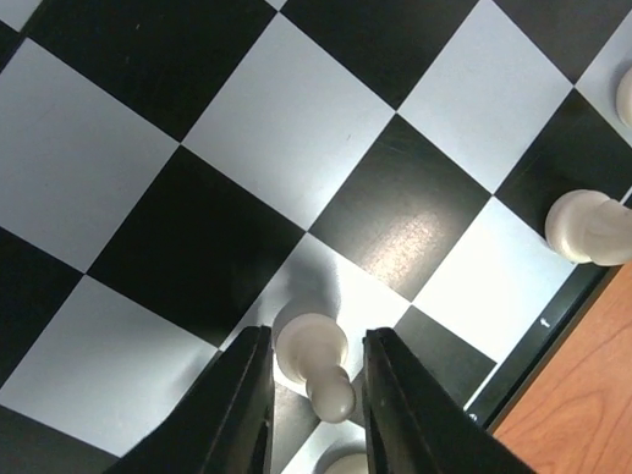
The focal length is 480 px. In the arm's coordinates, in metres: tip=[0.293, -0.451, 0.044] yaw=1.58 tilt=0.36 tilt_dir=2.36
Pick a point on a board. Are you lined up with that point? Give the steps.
Board: pixel (220, 113)
Spot straight below the gripper: (319, 356)
Offset right in the picture ≈ -0.017 m
Offset up in the picture ≈ 0.048 m
Picture right, in the arm's axes = (cos(yaw), sin(yaw)) = (cos(1.58), sin(1.58)) = (-0.009, 1.000)
Picture up, in the arm's axes = (-sin(yaw), cos(yaw)) = (-1.000, -0.009)
Move = offset right · picture right + offset up · picture up = -0.017 · (-0.009, 1.000) + 0.048 · (-1.000, -0.009) = (-0.048, -0.017) m
Goal = tip + move = (0.293, -0.451) + (-0.048, -0.017) = (0.245, -0.468) m
Length of the move = √((-0.048)² + (-0.017)²) = 0.051 m
Lined up (within 0.02 m)? 0.051 ≥ 0.02, so no
